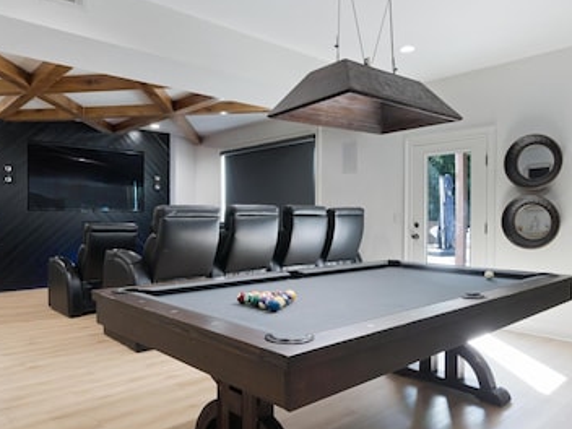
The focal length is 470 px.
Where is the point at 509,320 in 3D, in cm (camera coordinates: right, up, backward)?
(110, -53, -227)

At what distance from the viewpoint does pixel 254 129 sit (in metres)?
8.56

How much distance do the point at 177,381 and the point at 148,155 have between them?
6533 millimetres

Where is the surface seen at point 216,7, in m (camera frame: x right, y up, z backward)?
(-0.55, 1.64, -3.79)

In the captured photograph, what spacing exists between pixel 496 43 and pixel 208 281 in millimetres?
3615

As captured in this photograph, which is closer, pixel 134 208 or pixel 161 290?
pixel 161 290

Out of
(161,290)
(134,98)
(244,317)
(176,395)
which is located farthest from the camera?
(134,98)

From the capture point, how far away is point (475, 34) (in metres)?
4.29

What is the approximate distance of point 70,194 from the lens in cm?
810

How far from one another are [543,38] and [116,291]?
14.1 feet

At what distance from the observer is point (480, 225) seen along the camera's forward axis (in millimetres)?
5121

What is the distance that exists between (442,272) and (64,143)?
22.7 ft

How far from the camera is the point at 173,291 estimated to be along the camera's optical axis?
251 cm

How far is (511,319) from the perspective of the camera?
7.47 ft

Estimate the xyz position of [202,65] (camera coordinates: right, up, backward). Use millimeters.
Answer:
(-727, 1283, -4128)

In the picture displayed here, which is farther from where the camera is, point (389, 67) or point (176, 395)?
point (389, 67)

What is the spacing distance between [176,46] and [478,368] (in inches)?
131

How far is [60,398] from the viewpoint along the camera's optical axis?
299 cm

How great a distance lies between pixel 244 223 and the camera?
4398 millimetres

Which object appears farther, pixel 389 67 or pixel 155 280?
pixel 389 67

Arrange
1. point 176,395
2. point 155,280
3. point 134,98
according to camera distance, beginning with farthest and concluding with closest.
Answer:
point 134,98 → point 155,280 → point 176,395

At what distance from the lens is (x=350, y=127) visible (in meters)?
3.36

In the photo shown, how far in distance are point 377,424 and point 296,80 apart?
11.6 feet
